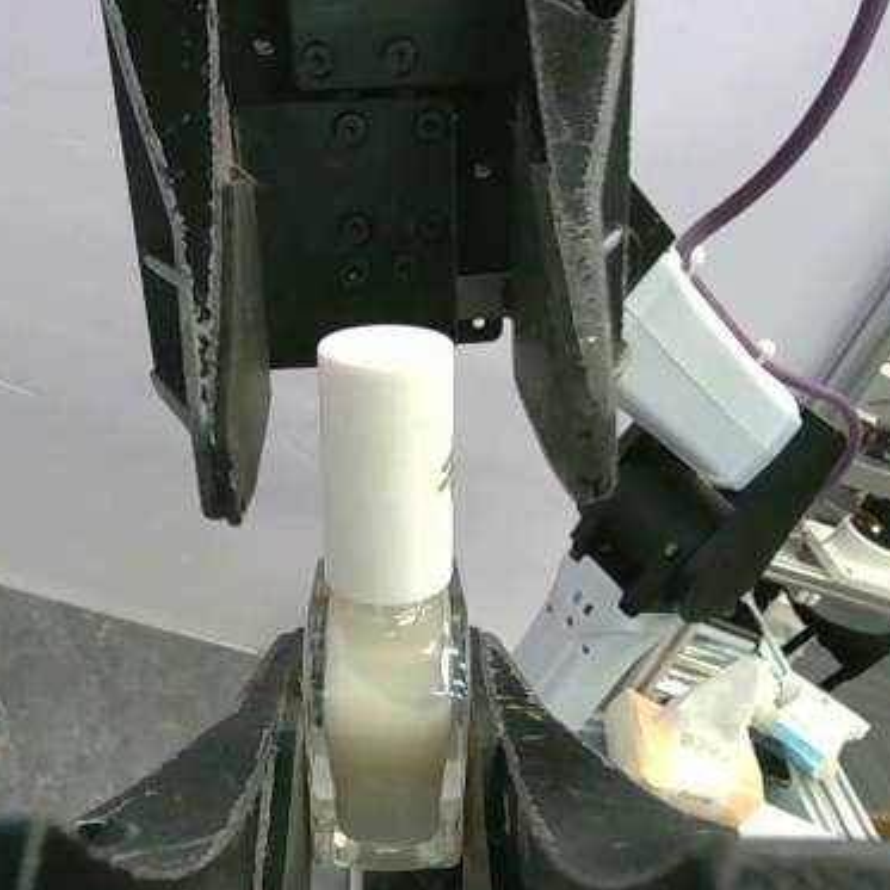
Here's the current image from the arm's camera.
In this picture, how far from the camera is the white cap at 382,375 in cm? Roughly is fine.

10

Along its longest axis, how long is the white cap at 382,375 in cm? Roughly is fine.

3

